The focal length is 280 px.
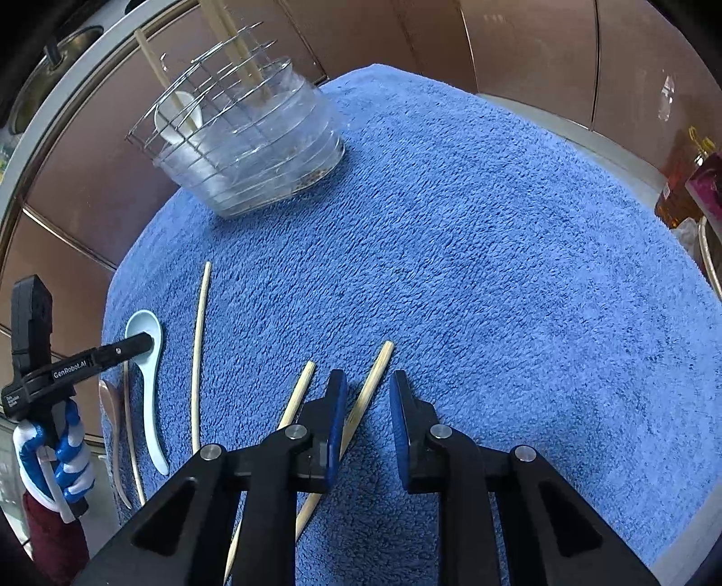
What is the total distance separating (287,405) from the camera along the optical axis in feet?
0.463

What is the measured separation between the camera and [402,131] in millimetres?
199

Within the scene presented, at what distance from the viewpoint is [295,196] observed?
0.688ft

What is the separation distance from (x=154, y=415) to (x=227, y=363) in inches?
4.33

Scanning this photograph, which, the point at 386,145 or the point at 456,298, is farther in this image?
the point at 386,145

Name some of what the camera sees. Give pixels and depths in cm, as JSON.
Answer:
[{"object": "chopstick", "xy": [365, 400], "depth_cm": 12.4}, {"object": "white spoon", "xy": [178, 115], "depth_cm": 11.7}]

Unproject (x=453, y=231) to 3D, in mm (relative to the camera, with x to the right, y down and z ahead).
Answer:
(48, -43, 148)

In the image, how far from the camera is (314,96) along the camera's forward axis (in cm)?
14.9

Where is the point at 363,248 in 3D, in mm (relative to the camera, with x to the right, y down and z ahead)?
(-3, -35, 164)

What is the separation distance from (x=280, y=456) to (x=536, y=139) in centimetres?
24.1

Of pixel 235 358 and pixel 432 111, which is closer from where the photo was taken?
pixel 235 358

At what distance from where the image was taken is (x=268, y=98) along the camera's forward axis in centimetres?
12.5

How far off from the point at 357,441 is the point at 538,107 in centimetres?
108.8

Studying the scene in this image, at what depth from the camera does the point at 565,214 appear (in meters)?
0.126

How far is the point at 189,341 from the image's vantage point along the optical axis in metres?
0.192

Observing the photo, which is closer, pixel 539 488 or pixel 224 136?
pixel 539 488

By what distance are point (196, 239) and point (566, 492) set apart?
0.328 metres

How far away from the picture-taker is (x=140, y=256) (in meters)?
0.312
